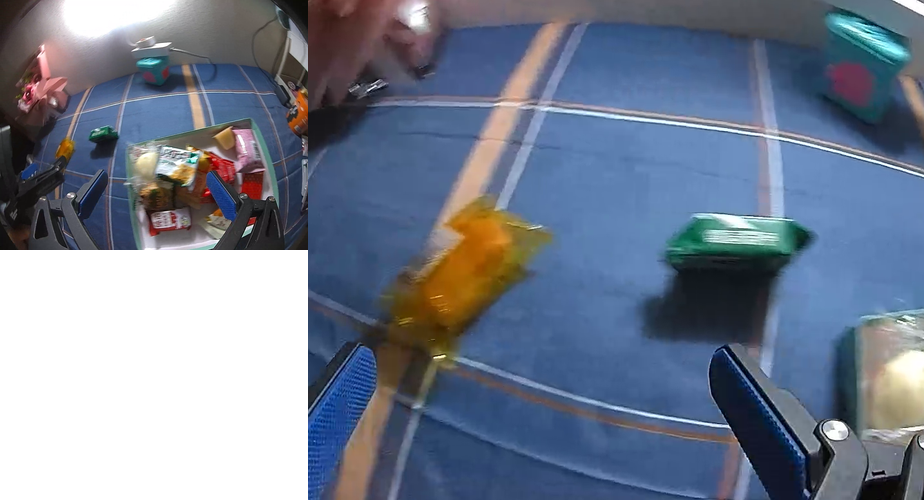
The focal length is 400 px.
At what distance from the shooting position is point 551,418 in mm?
213

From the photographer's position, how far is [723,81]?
34.1 cm

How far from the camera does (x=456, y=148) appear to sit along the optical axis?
316 mm

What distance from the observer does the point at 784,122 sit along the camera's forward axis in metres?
0.31

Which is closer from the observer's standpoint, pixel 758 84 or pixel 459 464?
pixel 459 464

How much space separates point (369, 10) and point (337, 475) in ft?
1.13

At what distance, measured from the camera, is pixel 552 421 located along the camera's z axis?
0.695 ft

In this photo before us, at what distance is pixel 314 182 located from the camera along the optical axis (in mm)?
310

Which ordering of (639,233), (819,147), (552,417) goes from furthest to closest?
(819,147), (639,233), (552,417)

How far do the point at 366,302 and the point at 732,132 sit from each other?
0.32m

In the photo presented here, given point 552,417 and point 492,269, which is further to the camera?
point 492,269

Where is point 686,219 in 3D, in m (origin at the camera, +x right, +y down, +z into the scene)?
(0.049, -0.021, 0.273)

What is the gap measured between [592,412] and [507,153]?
21.2cm

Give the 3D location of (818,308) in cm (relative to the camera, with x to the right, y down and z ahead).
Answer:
(13.6, 3.9, 23.8)

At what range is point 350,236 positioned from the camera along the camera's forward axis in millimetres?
276

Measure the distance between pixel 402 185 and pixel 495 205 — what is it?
94 mm

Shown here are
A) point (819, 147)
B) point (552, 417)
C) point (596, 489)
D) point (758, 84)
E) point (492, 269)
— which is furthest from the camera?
point (758, 84)

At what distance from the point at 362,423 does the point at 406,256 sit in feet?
0.42

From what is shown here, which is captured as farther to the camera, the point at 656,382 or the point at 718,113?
the point at 718,113

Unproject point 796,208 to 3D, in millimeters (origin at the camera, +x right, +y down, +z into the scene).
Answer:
(135, -29, 273)

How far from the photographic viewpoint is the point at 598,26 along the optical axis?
0.40m

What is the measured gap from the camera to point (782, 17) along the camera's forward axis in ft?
1.15

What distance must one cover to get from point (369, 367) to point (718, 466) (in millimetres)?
188
